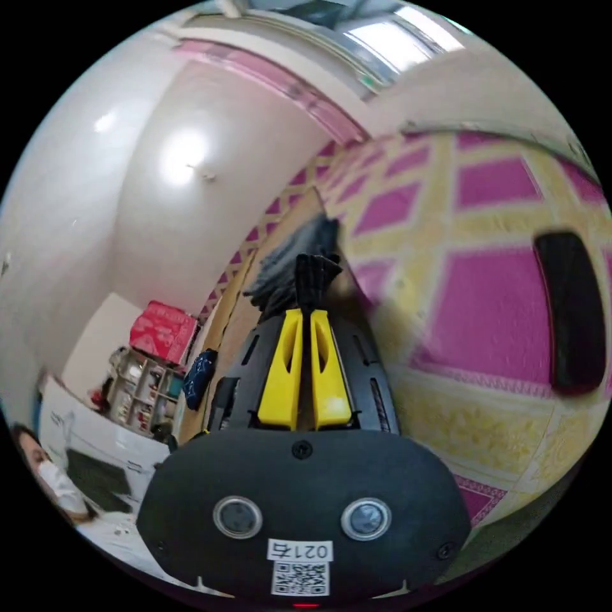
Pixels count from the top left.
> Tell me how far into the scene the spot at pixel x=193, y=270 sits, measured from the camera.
7.9 ft
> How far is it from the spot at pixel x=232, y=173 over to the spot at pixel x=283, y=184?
1.9 ft
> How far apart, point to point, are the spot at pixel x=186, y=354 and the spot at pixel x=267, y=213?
8.6 ft
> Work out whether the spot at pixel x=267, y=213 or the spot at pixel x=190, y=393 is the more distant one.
the spot at pixel x=267, y=213
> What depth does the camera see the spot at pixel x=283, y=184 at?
5.5 ft
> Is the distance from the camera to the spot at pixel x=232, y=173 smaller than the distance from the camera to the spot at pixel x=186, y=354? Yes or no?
yes
